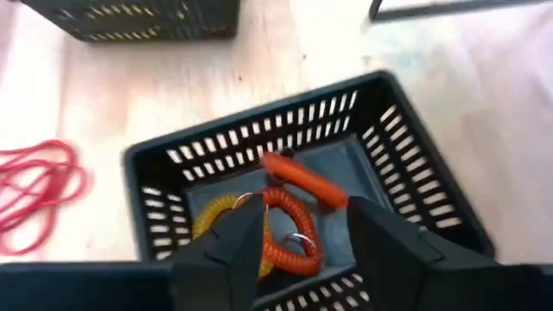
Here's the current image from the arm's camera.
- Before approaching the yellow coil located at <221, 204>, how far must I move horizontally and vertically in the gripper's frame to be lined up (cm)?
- Move the gripper 4.6 cm left and 3.3 cm down.
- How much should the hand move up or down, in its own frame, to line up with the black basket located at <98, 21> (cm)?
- Move the gripper 7.7 cm up.
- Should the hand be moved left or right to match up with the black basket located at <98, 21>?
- For the black basket located at <98, 21>, it's left.
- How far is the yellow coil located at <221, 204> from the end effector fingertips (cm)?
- 8.0 cm from the fingertips.
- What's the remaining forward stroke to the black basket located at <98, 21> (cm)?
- Looks like 12.6 cm.
